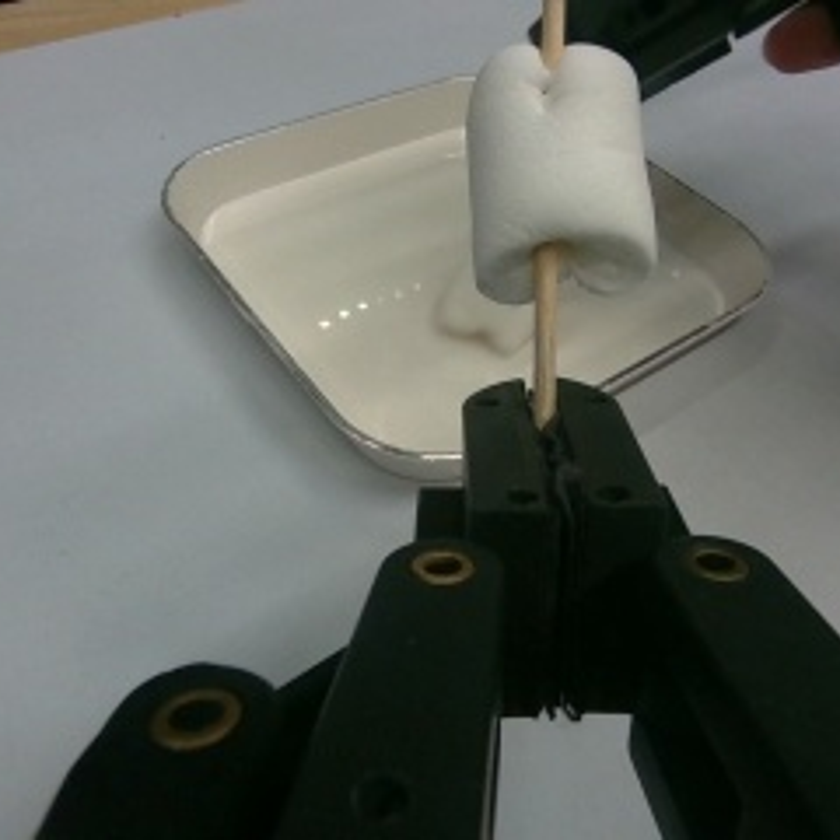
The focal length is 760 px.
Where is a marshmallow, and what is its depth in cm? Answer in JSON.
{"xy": [558, 169], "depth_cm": 11.5}
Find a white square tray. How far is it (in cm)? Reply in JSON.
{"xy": [320, 211], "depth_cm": 26.1}
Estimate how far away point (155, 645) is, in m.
0.16
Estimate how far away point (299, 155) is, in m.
0.27
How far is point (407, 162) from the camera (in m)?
0.28
